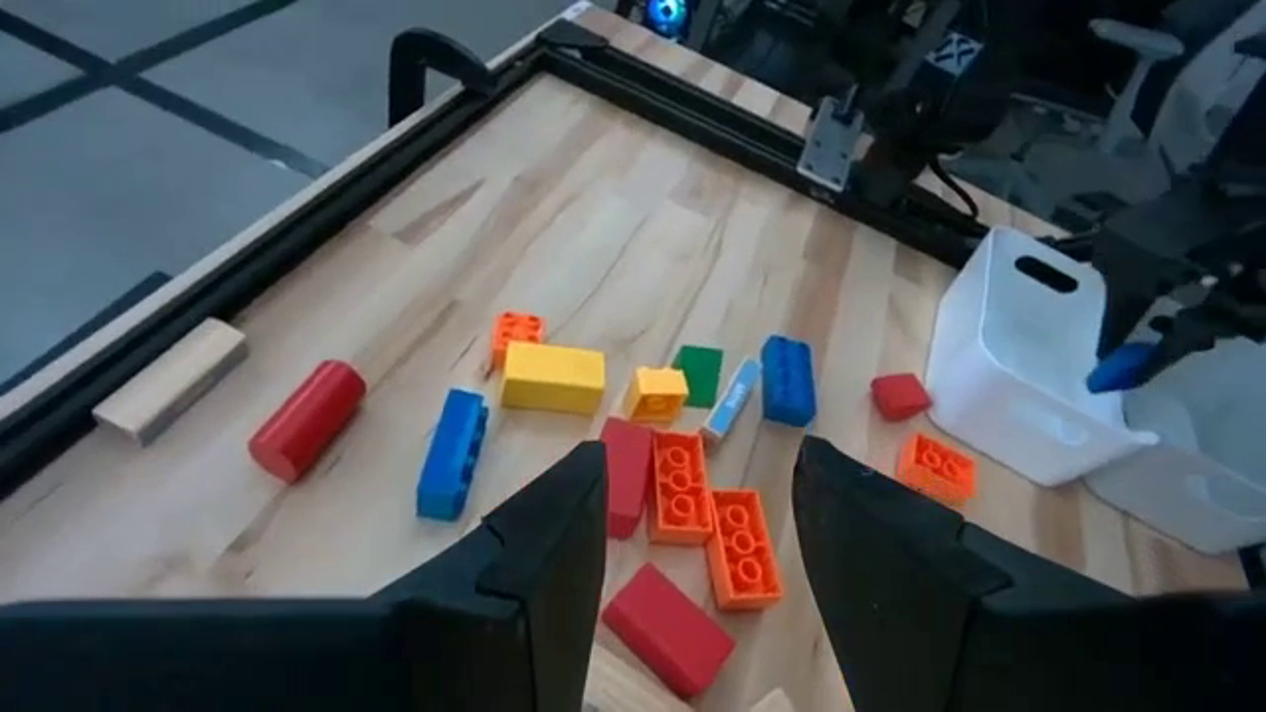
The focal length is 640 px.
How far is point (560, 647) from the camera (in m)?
0.072
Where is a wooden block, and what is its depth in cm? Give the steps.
Pixel: (165, 388)
Edges: (154, 360), (192, 403)
Size in pixels = sqrt((192 - 154)^2 + (403 - 360)^2) = 57 px
Real size: about 3.0 cm
Depth = focal length * real size / size in pixels = 640 * 3.0 / 57 = 33.7 cm
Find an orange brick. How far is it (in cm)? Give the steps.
Pixel: (744, 576)
Edges: (726, 490), (752, 608)
Size in pixels = sqrt((752 - 726)^2 + (608 - 490)^2) = 121 px
Real size: about 6.9 cm
Depth = focal length * real size / size in pixels = 640 * 6.9 / 121 = 36.5 cm
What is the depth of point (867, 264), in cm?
60.9
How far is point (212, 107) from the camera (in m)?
1.782
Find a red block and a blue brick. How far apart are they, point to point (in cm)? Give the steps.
Red block: pixel (665, 629), depth: about 31.3 cm
Blue brick: pixel (446, 475), depth: about 32.7 cm
Offset across the image: about 13.4 cm
Depth offset = 32.7 - 31.3 = 1.4 cm
Total distance = sqrt(offset across the image^2 + depth offset^2) = sqrt(13.4^2 + 1.4^2) = 13.5 cm
